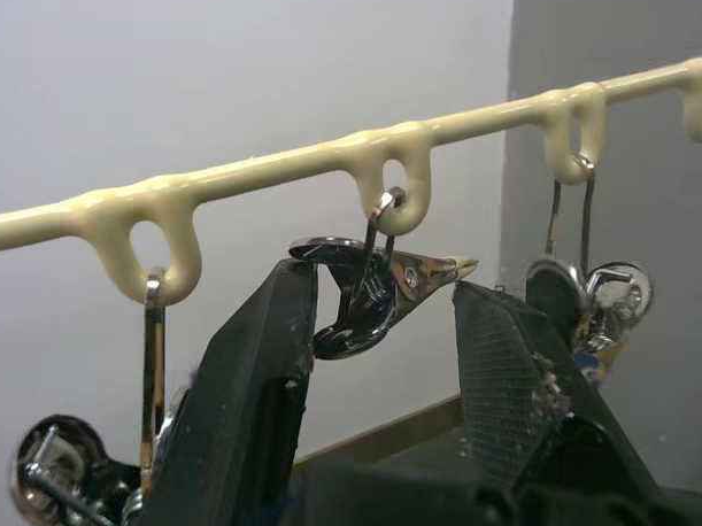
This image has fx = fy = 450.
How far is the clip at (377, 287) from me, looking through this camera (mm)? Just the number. 104
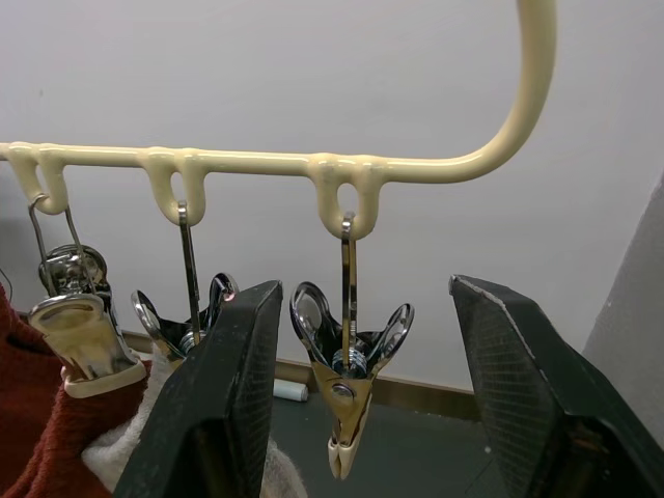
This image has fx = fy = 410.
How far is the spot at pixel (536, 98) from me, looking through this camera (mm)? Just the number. 98
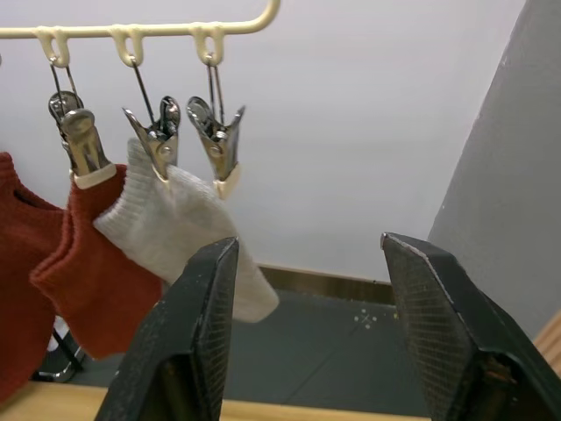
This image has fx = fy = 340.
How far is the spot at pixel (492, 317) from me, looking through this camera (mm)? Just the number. 65
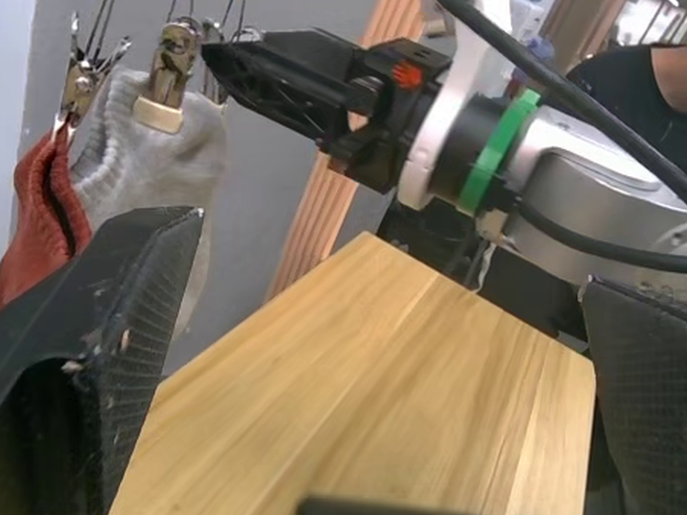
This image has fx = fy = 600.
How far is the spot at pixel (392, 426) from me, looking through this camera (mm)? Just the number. 488
